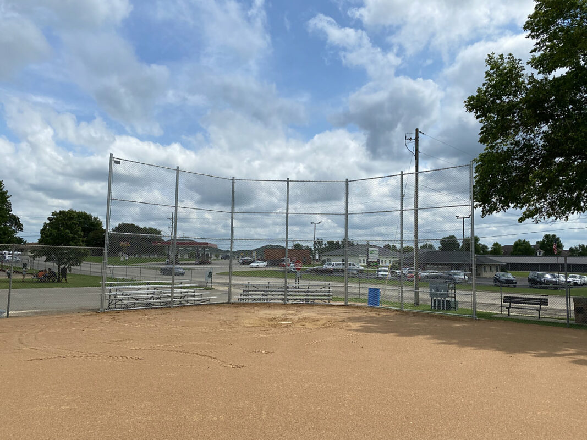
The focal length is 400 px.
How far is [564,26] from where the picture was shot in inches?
458

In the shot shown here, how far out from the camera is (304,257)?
50.5ft

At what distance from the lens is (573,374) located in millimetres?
6090

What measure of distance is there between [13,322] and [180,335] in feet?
16.0

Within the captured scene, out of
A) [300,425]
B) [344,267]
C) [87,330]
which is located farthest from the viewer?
[344,267]

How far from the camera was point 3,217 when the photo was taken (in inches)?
1542

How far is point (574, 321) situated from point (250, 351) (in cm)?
1031

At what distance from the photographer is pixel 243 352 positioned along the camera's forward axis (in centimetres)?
725

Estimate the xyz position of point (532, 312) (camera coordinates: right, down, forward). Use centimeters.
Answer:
(914, 352, 1517)

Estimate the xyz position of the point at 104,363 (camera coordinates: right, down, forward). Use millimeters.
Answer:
(-3030, 2295, 6359)

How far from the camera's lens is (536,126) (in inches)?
490

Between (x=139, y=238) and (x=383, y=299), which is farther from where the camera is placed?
(x=383, y=299)

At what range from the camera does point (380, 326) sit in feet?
34.5

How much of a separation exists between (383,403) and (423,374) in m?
1.57

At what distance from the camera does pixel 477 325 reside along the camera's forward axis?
11.0m

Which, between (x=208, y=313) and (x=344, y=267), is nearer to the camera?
(x=208, y=313)

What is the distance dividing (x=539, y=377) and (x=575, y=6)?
10678 mm

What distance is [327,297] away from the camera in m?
15.8

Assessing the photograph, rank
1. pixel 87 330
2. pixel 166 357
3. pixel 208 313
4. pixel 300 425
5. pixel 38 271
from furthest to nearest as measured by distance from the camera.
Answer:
pixel 38 271, pixel 208 313, pixel 87 330, pixel 166 357, pixel 300 425

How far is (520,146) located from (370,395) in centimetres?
1131

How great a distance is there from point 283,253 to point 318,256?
1370mm

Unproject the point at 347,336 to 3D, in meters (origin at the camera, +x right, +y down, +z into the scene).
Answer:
(1.23, 2.63, 8.98)
